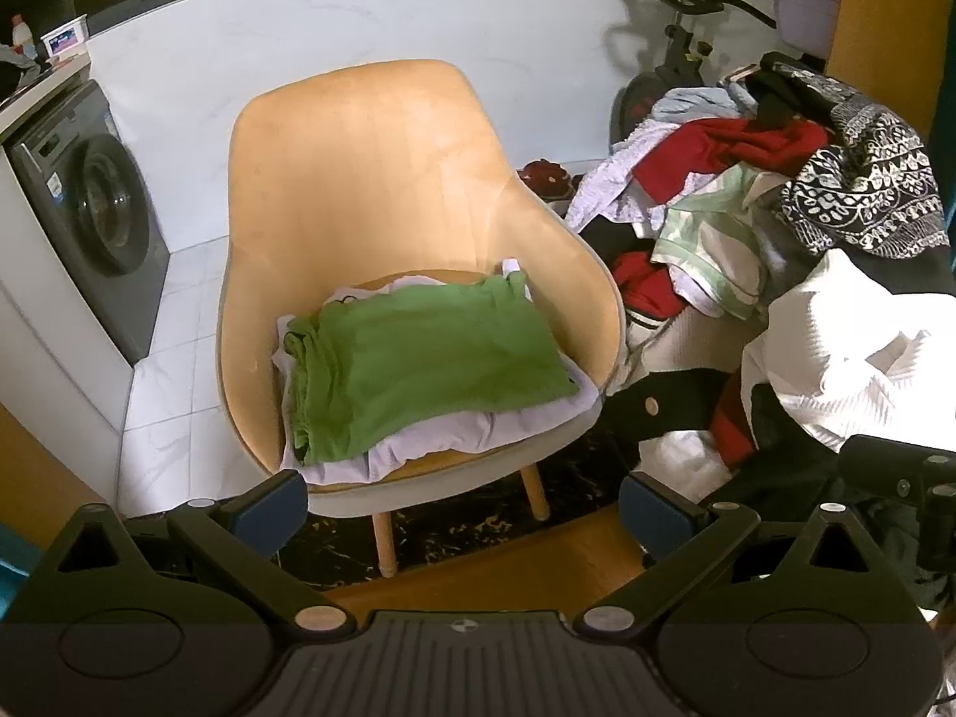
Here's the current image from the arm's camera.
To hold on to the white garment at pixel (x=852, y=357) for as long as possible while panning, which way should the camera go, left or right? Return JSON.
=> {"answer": "right"}
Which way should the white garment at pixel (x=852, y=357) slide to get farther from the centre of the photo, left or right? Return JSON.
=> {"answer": "right"}
